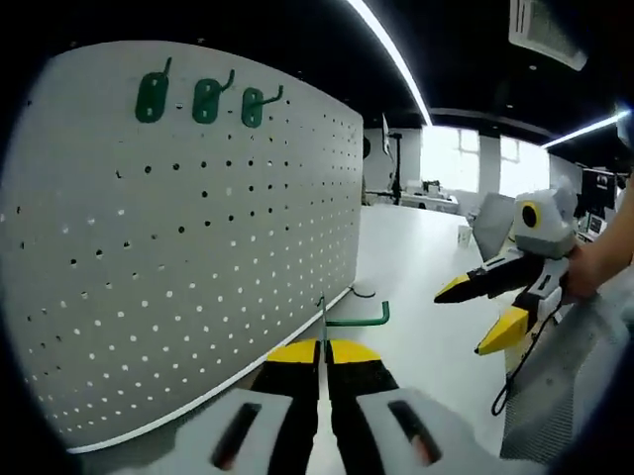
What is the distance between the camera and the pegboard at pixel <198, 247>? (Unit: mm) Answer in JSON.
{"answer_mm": 163}
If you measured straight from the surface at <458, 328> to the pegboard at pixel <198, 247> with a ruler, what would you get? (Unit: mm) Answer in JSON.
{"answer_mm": 423}
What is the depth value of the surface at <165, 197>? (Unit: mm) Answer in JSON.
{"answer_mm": 128}
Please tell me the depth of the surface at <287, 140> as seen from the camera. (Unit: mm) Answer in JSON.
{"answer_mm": 222}
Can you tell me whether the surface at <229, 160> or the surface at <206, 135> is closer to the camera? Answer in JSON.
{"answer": "surface at <206, 135>"}
